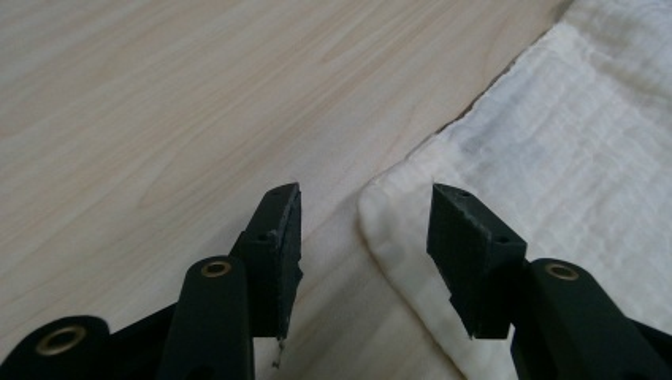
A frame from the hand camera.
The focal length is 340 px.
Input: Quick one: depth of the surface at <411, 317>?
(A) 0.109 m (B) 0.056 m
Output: A
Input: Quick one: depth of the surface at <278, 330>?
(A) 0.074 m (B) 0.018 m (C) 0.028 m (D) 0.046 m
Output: A
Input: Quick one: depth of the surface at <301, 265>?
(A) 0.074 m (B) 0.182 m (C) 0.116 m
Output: C
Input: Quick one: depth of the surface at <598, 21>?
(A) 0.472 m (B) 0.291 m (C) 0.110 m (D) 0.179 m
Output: D
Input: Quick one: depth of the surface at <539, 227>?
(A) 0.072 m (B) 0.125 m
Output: B
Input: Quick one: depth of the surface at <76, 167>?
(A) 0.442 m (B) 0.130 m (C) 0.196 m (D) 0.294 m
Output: B
